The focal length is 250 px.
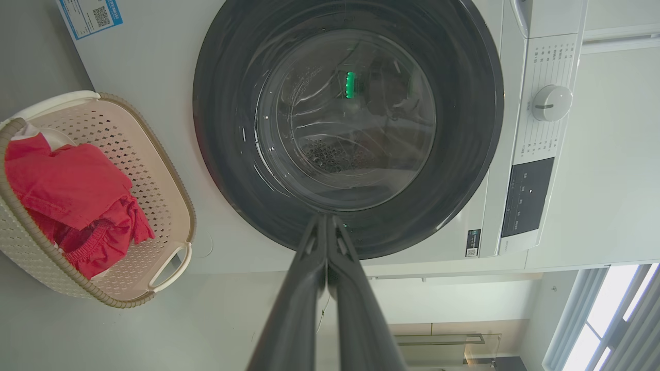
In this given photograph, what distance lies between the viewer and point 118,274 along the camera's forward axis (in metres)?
0.366

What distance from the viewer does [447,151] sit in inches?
15.81

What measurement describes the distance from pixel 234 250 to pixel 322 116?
32.3 cm

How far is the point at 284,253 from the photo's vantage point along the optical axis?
51.7 cm

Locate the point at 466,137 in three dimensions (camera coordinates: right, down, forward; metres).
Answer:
(0.205, -0.090, 0.383)

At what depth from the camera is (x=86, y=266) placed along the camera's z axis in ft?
1.021

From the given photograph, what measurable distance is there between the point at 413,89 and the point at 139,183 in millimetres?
481

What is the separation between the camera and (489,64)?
32.6cm

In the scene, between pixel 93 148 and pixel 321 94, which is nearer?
pixel 93 148

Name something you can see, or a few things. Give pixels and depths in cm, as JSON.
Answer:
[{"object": "round white knob", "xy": [551, 103], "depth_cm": 34.4}, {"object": "dark panel", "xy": [527, 198], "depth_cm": 41.5}]

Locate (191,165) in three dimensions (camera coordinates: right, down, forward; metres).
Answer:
(-0.248, -0.057, 0.450)

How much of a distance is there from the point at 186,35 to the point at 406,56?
0.325 metres

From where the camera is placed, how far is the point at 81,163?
11.81 inches

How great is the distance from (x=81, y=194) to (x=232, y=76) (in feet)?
0.815

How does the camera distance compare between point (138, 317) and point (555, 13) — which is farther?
point (138, 317)

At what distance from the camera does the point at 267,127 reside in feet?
1.398

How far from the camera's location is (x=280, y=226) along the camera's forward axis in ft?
1.492
